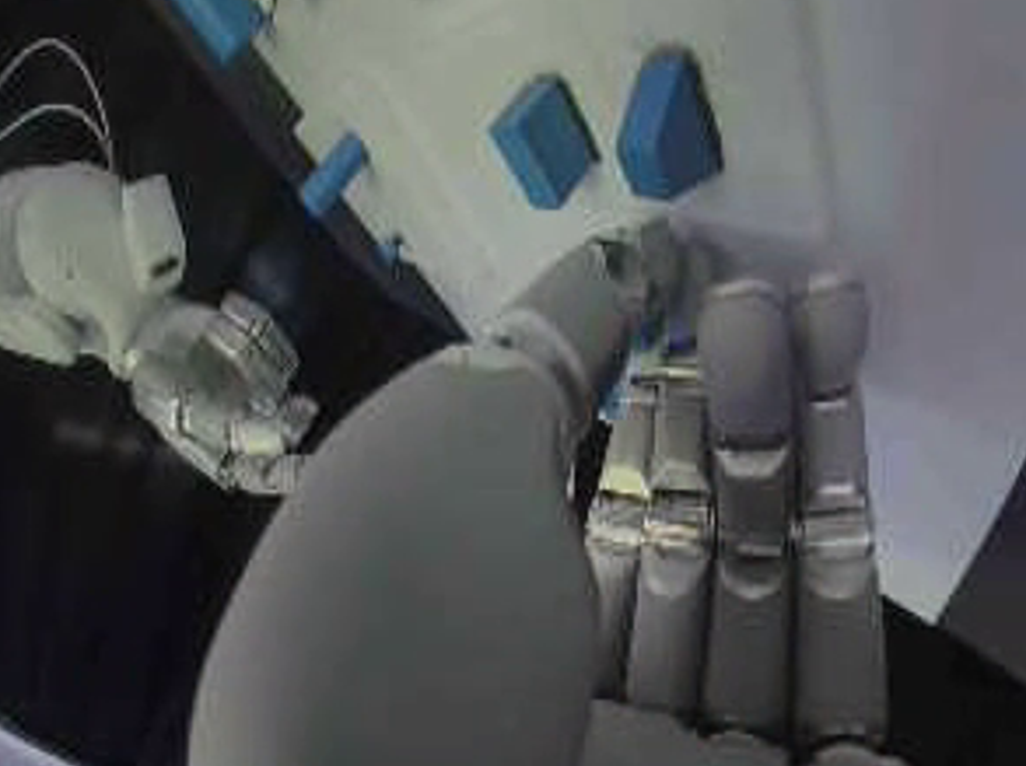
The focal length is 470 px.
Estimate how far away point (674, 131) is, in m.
0.073
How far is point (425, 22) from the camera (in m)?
0.117
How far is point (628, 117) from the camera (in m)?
0.075
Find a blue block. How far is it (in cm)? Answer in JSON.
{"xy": [670, 141], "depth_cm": 7.2}
